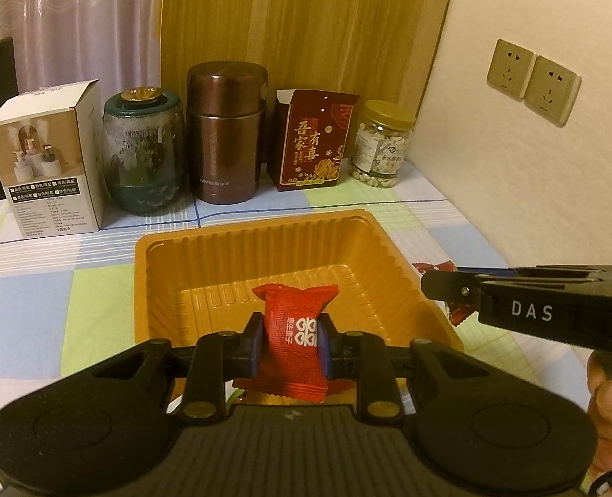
larger camera distance pixel (276, 266) or pixel (78, 334) - pixel (276, 266)
viewer distance to pixel (104, 368) - 69 mm
estimated 3D distance, pixel (104, 368) to pixel (80, 283) - 309 mm
camera range to pixel (126, 303) - 297 mm
pixel (80, 283) depth from viewpoint - 298 mm
pixel (179, 263) distance from lens - 311 mm
